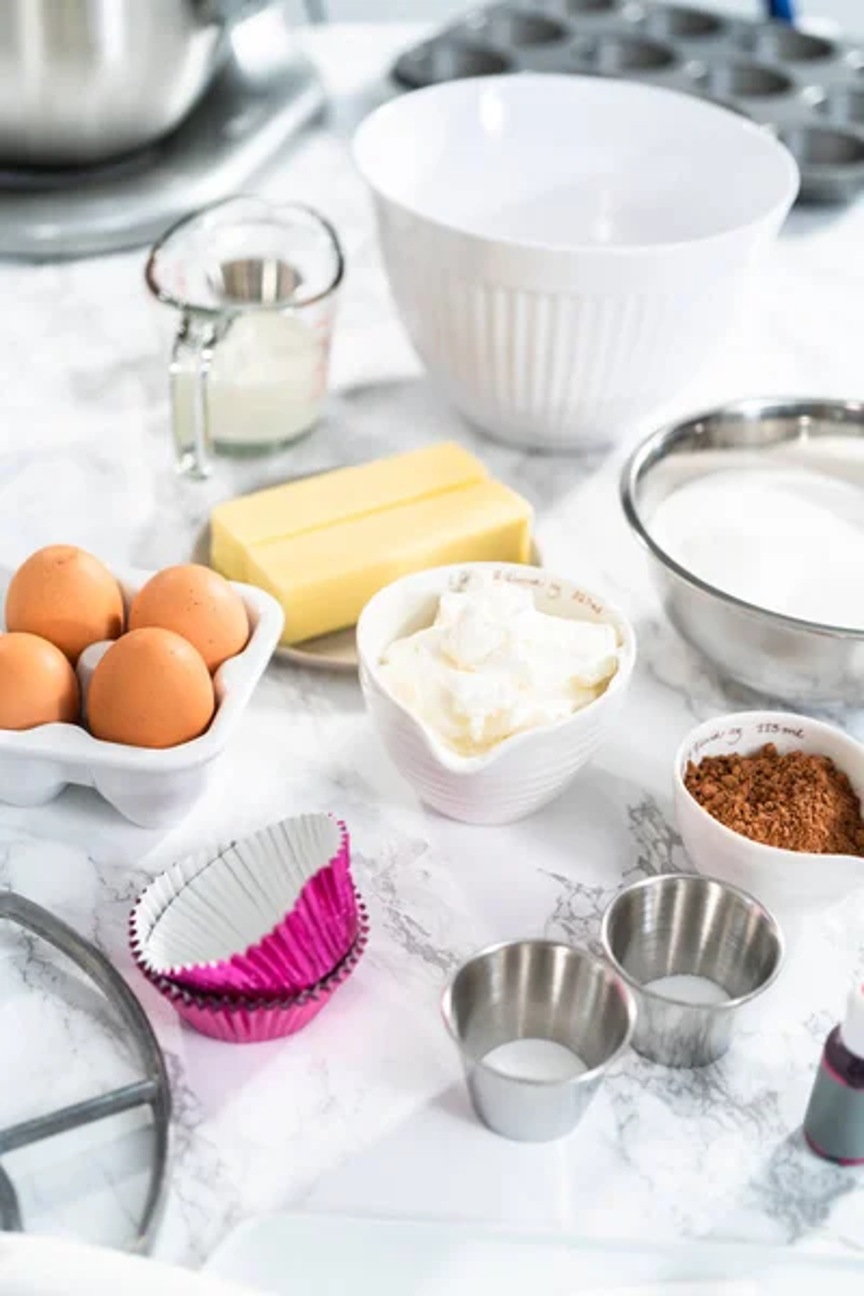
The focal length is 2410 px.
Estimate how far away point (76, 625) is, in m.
0.82
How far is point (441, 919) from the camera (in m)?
0.79
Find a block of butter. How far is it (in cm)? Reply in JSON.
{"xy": [366, 532], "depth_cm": 91.2}
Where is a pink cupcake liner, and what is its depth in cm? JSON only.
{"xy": [255, 1011], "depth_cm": 73.2}
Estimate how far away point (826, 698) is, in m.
0.87
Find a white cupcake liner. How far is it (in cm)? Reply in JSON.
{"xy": [253, 912], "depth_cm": 76.4}
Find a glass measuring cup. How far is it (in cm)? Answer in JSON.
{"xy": [247, 325], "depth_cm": 98.9}
